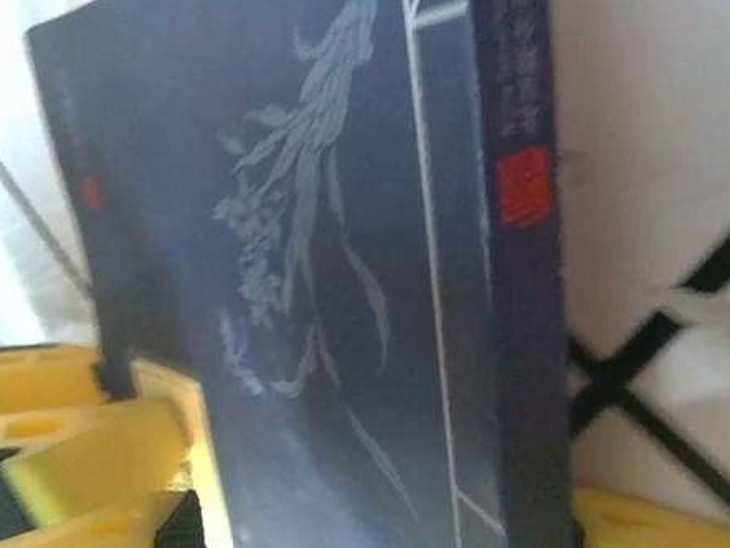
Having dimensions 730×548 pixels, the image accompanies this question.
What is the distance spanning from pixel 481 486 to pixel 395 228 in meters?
0.030

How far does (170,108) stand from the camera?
4.31 inches

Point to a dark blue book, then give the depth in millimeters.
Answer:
(321, 291), 90 millimeters

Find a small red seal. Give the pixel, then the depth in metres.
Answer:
(526, 188), 0.059 metres

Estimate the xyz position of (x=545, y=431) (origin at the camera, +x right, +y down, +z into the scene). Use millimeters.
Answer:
(18, 16, 67)

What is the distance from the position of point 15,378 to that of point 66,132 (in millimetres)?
66

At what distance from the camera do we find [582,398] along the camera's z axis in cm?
8.7

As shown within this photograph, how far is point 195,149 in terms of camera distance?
10.7 centimetres

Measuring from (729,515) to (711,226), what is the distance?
0.035m

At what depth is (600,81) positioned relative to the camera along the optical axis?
7.4cm

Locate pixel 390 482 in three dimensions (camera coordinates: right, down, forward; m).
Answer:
(0.003, 0.029, 0.089)

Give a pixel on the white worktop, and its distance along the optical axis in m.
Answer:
(651, 76), 0.070 m

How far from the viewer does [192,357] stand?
0.133m

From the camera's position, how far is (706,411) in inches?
2.98

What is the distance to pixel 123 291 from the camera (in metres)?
0.152

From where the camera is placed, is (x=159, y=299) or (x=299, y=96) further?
(x=159, y=299)

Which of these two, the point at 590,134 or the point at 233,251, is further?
the point at 233,251

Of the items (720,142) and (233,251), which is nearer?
(720,142)

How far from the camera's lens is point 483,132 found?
58mm

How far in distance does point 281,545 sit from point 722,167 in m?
0.100
